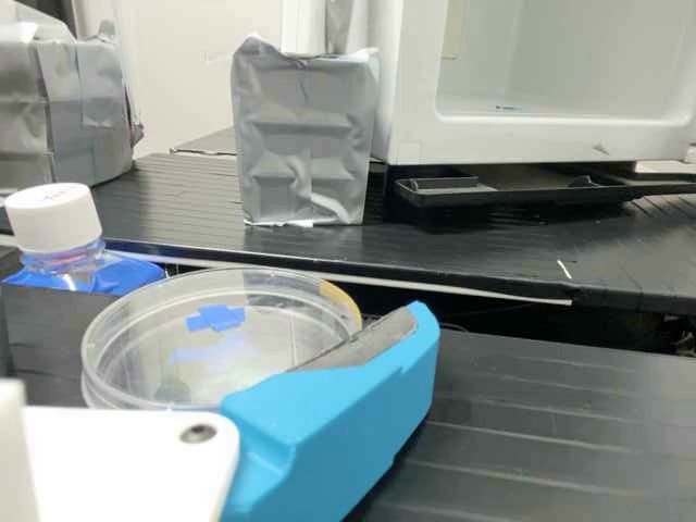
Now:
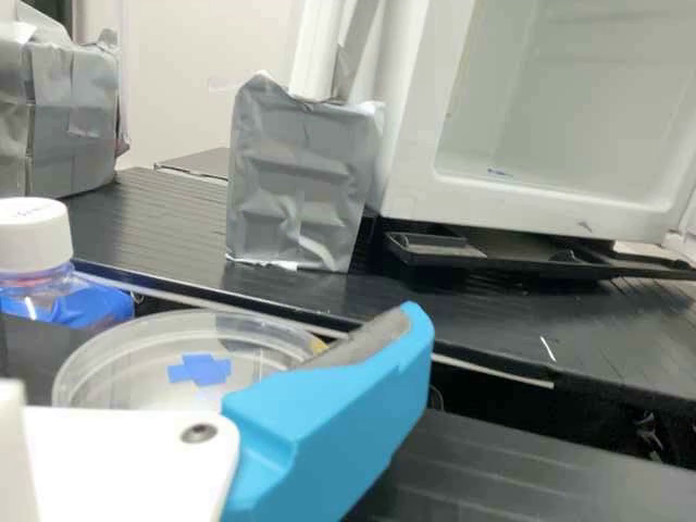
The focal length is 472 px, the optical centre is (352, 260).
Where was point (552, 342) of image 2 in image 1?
[570, 263]
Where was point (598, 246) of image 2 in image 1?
[618, 169]
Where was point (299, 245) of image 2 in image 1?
[312, 202]
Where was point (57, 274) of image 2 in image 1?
[89, 251]
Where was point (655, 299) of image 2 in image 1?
[680, 215]
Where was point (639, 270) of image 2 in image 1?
[659, 186]
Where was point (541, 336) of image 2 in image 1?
[558, 259]
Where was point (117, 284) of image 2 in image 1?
[149, 257]
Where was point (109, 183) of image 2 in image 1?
[129, 170]
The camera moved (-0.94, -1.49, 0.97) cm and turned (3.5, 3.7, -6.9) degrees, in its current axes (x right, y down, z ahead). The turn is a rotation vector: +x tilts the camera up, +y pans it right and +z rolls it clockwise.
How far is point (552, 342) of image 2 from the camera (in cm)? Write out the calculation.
In image 1: (570, 263)
Lens distortion: small
Without the rotation = (570, 263) rotated by (-3.5, -3.7, 6.9) degrees = (531, 315)
Disparity in y = 315 − 342 = -27 px
Pixels from centre = 315 − 260 = 55 px
Depth = (focal length × move down − pixels from centre × move ahead) ÷ disparity = (472 × (-1.49) − 55 × 0.97) ÷ (-27) = (-703.28 − 53.35) ÷ (-27) = -756.63 ÷ (-27) = 28.0 cm
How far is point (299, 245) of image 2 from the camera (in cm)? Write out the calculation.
In image 1: (312, 202)
Lens distortion: small
Without the rotation = (312, 202) rotated by (-3.5, -3.7, 6.9) degrees = (287, 225)
Disparity in y = 225 − 245 = -20 px
Pixels from centre = 225 − 260 = -35 px
Depth = (focal length × move down − pixels from centre × move ahead) ÷ disparity = (472 × (-1.49) − (-35) × 0.97) ÷ (-20) = (-703.28 − (-33.95)) ÷ (-20) = -669.33 ÷ (-20) = 33.5 cm
